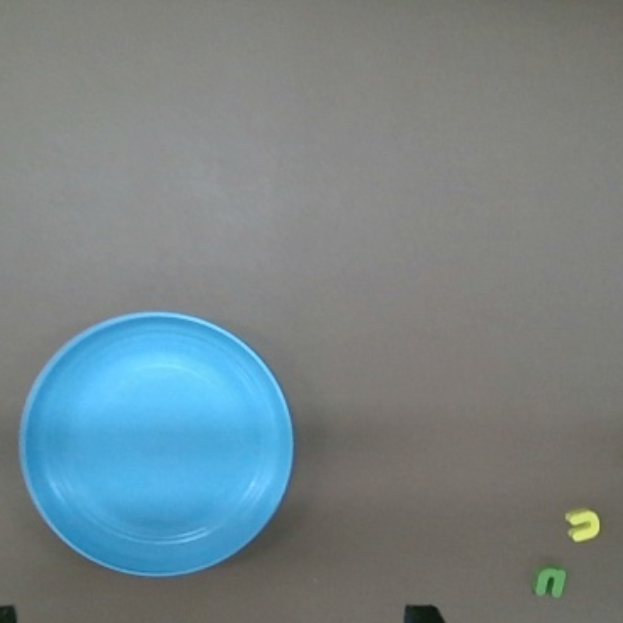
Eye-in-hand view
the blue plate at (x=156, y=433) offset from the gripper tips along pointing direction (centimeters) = 33.2
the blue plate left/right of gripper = left
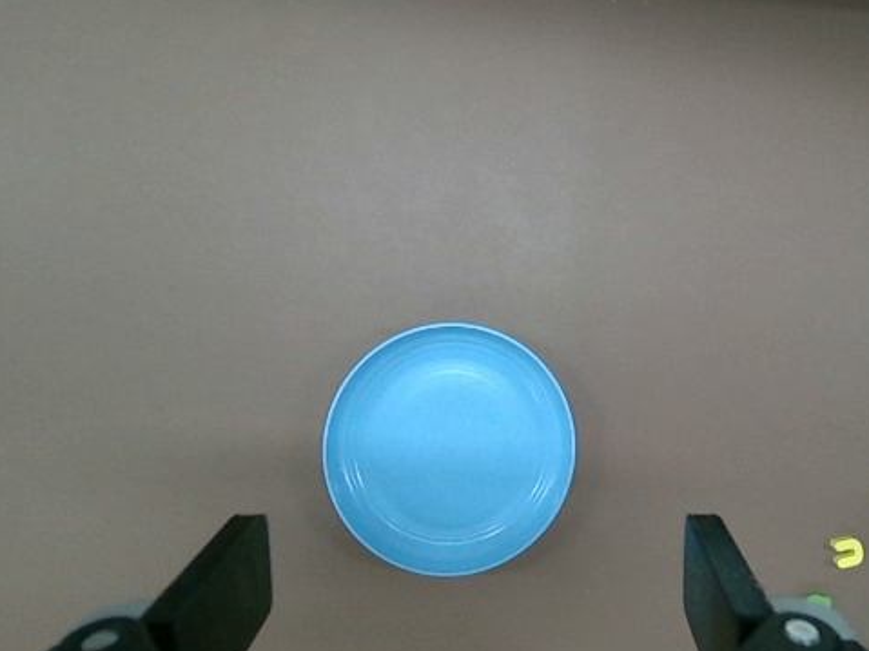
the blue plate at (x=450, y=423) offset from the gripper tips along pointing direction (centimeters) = 39.9
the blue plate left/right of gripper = left
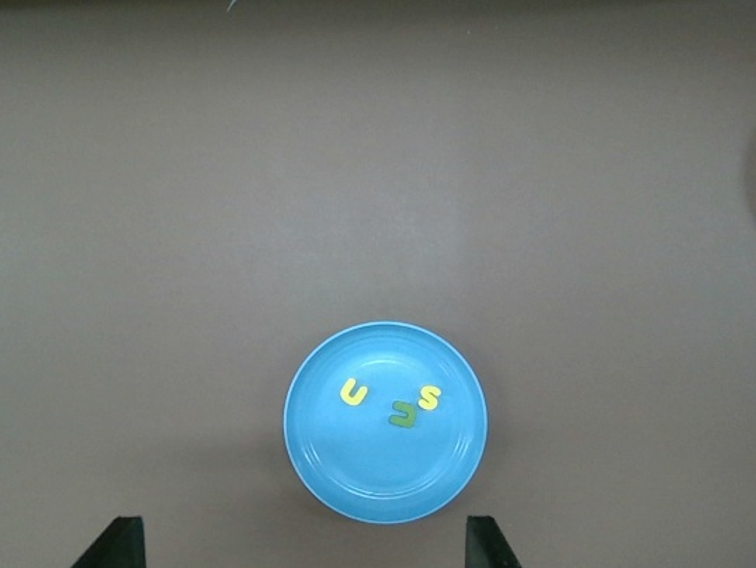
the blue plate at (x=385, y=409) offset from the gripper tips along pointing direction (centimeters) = 37.8
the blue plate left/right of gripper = right
